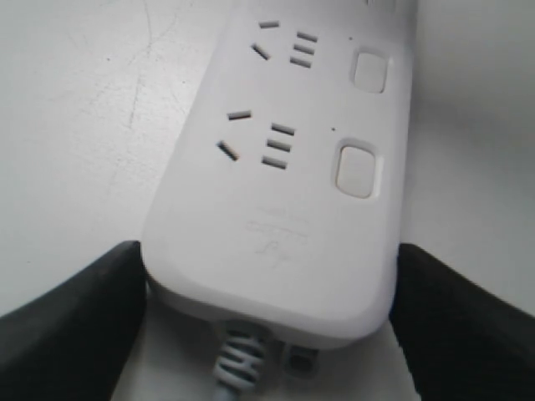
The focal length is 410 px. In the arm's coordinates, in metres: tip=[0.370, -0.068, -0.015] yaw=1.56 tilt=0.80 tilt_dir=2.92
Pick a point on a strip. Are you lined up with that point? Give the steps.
Strip: at (284, 201)
Where the gripper would land, going straight down: (271, 291)
Error right in the image ≈ -0.002 m
Error up in the image ≈ 0.019 m
Image right, in the arm's axes = (cos(yaw), sin(yaw)) = (cos(1.56), sin(1.56)) = (0.011, 1.000)
Image up, in the arm's axes = (-sin(yaw), cos(yaw)) = (-1.000, 0.011)
Move = error right · image right + error up · image up = -0.002 · (0.011, 1.000) + 0.019 · (-1.000, 0.011) = (-0.019, -0.002) m
New position = tip + move = (0.370, -0.068) + (-0.019, -0.002) = (0.351, -0.070) m
Distance to move = √((-0.019)² + (-0.002)²) = 0.019 m
Lined up (within 0.02 m)? 0.019 < 0.02, so yes
